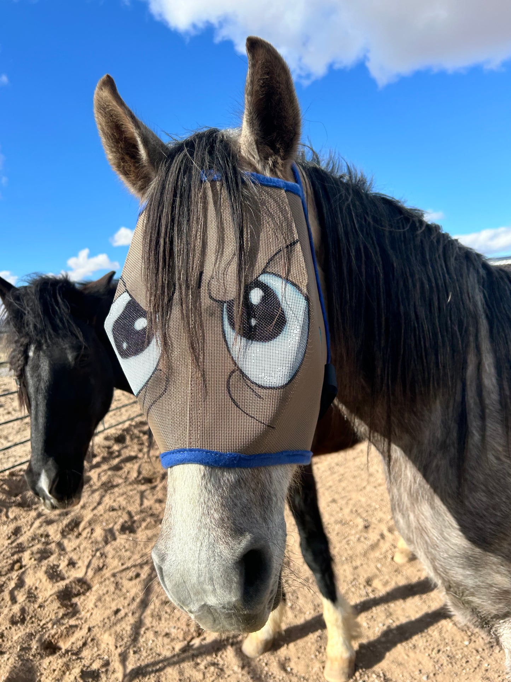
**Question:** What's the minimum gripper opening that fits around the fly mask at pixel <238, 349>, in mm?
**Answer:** 276 millimeters

